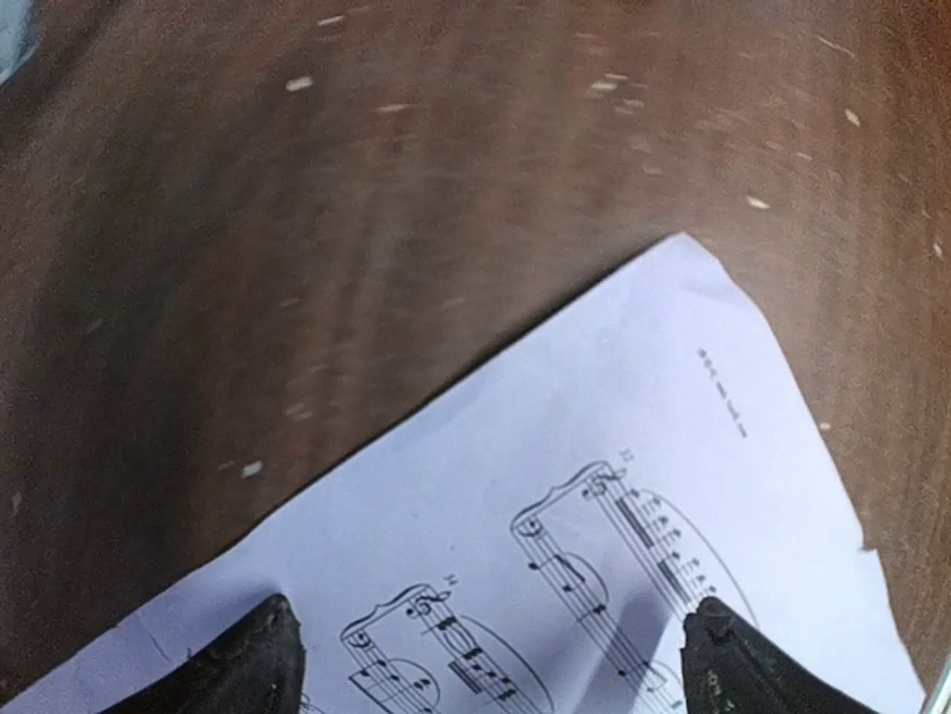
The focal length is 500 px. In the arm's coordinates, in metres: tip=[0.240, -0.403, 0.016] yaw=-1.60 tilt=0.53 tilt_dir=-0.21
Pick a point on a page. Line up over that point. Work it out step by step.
Page: at (510, 557)
Spot straight below the gripper: (490, 619)
Gap right in the picture: about 0.005 m
Gap up in the picture: about 0.014 m
Picture right, in the arm's axes = (cos(yaw), sin(yaw)) = (cos(-1.60), sin(-1.60)) = (-0.029, -1.000)
Picture up, in the arm's axes = (-sin(yaw), cos(yaw)) = (1.000, -0.029)
Move = gap right * picture right + gap up * picture up = 0.005 * (-0.029, -1.000) + 0.014 * (1.000, -0.029) = (0.014, -0.005) m
Target = tip + move = (0.240, -0.403) + (0.014, -0.005) = (0.254, -0.408) m
Length of the move = sqrt(0.014^2 + (-0.005)^2) = 0.015 m
Lined up before moving (within 0.02 m)? 0.015 < 0.02, so yes
